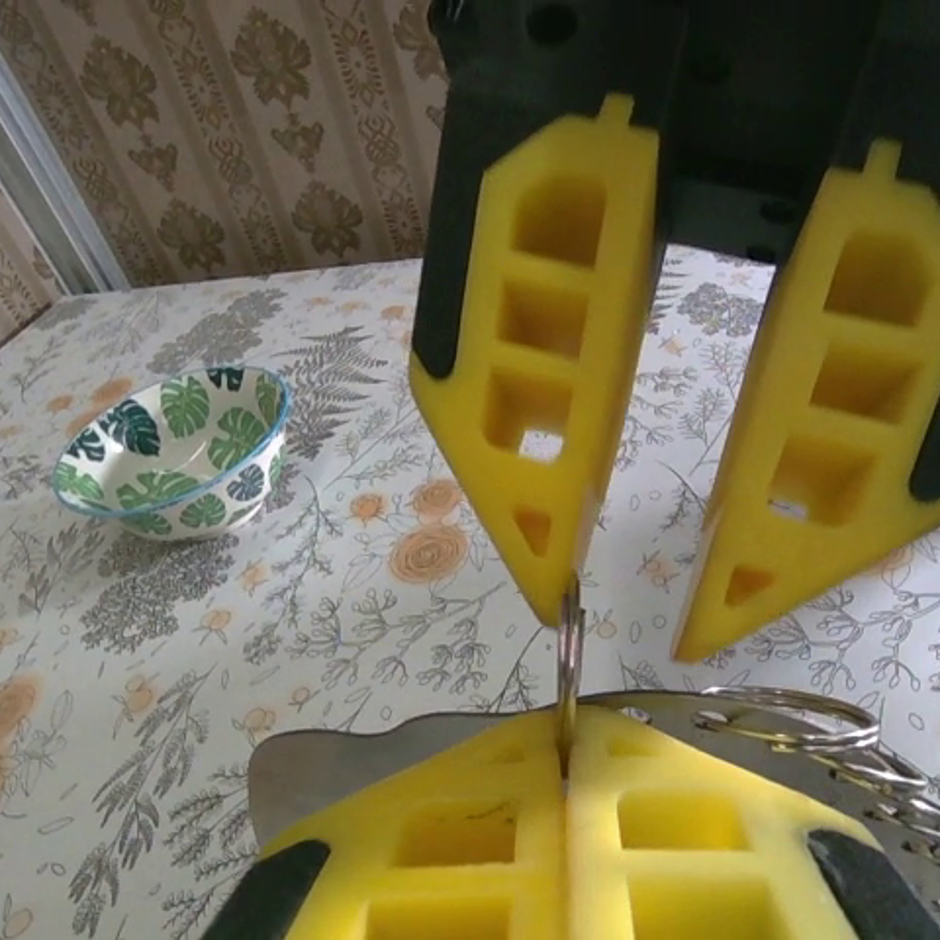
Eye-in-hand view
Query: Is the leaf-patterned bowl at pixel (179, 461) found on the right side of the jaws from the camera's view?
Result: No.
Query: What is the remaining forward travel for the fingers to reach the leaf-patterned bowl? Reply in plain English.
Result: 33.0 centimeters more.
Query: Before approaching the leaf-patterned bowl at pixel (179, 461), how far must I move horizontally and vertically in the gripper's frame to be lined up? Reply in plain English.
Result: Move the gripper 22.1 centimeters to the left and 11.6 centimeters down.
